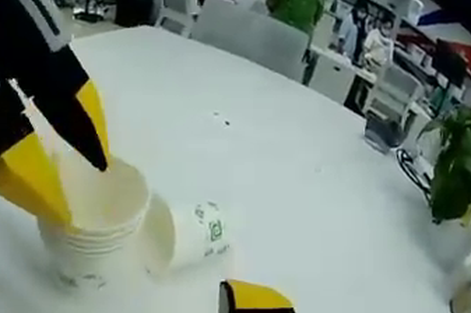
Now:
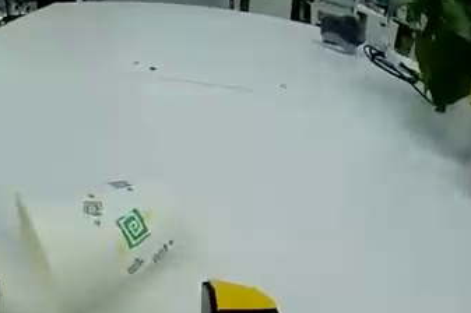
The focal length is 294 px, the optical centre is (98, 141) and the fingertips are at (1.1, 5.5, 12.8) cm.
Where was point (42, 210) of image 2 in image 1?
[172, 204]
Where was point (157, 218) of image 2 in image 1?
[228, 230]
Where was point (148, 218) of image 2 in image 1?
[224, 228]
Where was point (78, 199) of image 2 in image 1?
[192, 205]
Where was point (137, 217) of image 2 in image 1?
[219, 225]
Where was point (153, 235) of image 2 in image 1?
[223, 239]
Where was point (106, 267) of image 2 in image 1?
[195, 248]
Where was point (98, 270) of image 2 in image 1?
[192, 249]
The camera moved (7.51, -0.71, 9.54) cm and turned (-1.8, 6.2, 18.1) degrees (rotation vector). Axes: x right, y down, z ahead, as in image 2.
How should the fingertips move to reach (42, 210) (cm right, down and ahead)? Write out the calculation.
In image 1: (172, 204)
Lens distortion: small
Corrected for the turn = (172, 204) rotated by (1.8, -6.2, -18.1) degrees = (153, 173)
Disparity in x = 153 - 42 = 111 px
Pixels from centre = 153 - 98 = 55 px
Depth = (focal length · move right - pixels from centre · move ahead) / disparity = (294 · 7.51 - 55 · 9.54) / 111 = (2207.94 - 524.7) / 111 = 1683.24 / 111 = 15.2 cm
Right of the camera = (x - centre x) · depth / focal length = (42 - 98) · 15.2 / 294 = -2.9 cm
Down from the camera = (y - centre y) · depth / focal length = (210 - 141) · 15.2 / 294 = 3.6 cm
From the fingertips = (right, down, depth) - fingertips = (-2.9, 3.6, 15.2) - (1.1, 5.5, 12.8) = (-4.0, -1.9, 2.4) cm
Between the fingers? no
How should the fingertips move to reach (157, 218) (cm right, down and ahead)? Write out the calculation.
In image 1: (228, 230)
Lens distortion: too large to triangulate
Depth ≈ 15.4 cm
Right of the camera ≈ 3.2 cm
Down from the camera ≈ 4.2 cm
From the fingertips = (right, down, depth) - fingertips = (3.2, 4.2, 15.4) - (1.1, 5.5, 12.8) = (2.1, -1.3, 2.6) cm
Between the fingers? no
